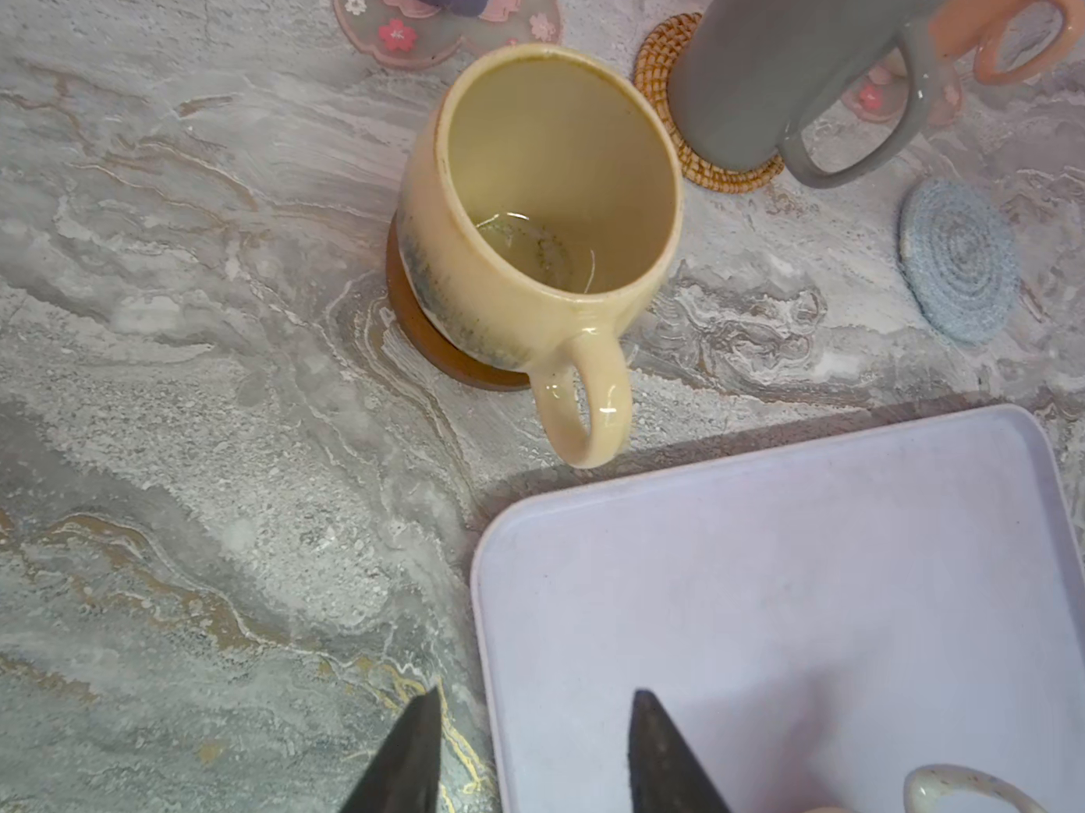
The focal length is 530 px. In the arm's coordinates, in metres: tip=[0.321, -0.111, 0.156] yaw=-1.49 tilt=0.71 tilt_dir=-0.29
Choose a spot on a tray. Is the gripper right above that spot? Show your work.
Tray: pixel (840, 598)
Going straight down, the gripper lands at: (439, 603)
Error right in the image ≈ 0.217 m
Error up in the image ≈ -0.007 m
Image right, in the arm's axes = (cos(yaw), sin(yaw)) = (cos(-1.49), sin(-1.49)) = (0.081, -0.997)
Image up, in the arm's axes = (-sin(yaw), cos(yaw)) = (0.997, 0.081)
Move = error right × image right + error up × image up = 0.217 × (0.081, -0.997) + (-0.007) × (0.997, 0.081) = (0.011, -0.217) m
Goal = tip + move = (0.321, -0.111) + (0.011, -0.217) = (0.332, -0.328) m
Length of the move = √(0.011² + (-0.217)²) = 0.217 m
Lined up (within 0.02 m)? 0.217 ≥ 0.02, so no
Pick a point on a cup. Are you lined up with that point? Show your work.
Cup: pixel (538, 208)
Going straight down, the gripper lands at: (439, 603)
Error right in the image ≈ 0.036 m
Error up in the image ≈ 0.166 m
Image right, in the arm's axes = (cos(yaw), sin(yaw)) = (cos(-1.49), sin(-1.49)) = (0.081, -0.997)
Image up, in the arm's axes = (-sin(yaw), cos(yaw)) = (0.997, 0.081)
Move = error right × image right + error up × image up = 0.036 × (0.081, -0.997) + 0.166 × (0.997, 0.081) = (0.168, -0.022) m
Goal = tip + move = (0.321, -0.111) + (0.168, -0.022) = (0.489, -0.133) m
Length of the move = √(0.168² + (-0.022)²) = 0.169 m
Lined up (within 0.02 m)? 0.169 ≥ 0.02, so no
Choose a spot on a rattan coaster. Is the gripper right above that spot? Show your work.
Rattan coaster: pixel (668, 36)
Going straight down, the gripper lands at: (439, 603)
Error right in the image ≈ 0.126 m
Error up in the image ≈ 0.300 m
Image right, in the arm's axes = (cos(yaw), sin(yaw)) = (cos(-1.49), sin(-1.49)) = (0.081, -0.997)
Image up, in the arm's axes = (-sin(yaw), cos(yaw)) = (0.997, 0.081)
Move = error right × image right + error up × image up = 0.126 × (0.081, -0.997) + 0.300 × (0.997, 0.081) = (0.309, -0.101) m
Goal = tip + move = (0.321, -0.111) + (0.309, -0.101) = (0.630, -0.212) m
Length of the move = √(0.309² + (-0.101)²) = 0.325 m
Lined up (within 0.02 m)? 0.325 ≥ 0.02, so no
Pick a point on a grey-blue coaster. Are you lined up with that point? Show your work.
Grey-blue coaster: pixel (959, 260)
Going straight down, the gripper lands at: (439, 603)
Error right in the image ≈ 0.338 m
Error up in the image ≈ 0.192 m
Image right, in the arm's axes = (cos(yaw), sin(yaw)) = (cos(-1.49), sin(-1.49)) = (0.081, -0.997)
Image up, in the arm's axes = (-sin(yaw), cos(yaw)) = (0.997, 0.081)
Move = error right × image right + error up × image up = 0.338 × (0.081, -0.997) + 0.192 × (0.997, 0.081) = (0.219, -0.321) m
Goal = tip + move = (0.321, -0.111) + (0.219, -0.321) = (0.540, -0.432) m
Length of the move = √(0.219² + (-0.321)²) = 0.389 m
Lined up (within 0.02 m)? 0.389 ≥ 0.02, so no
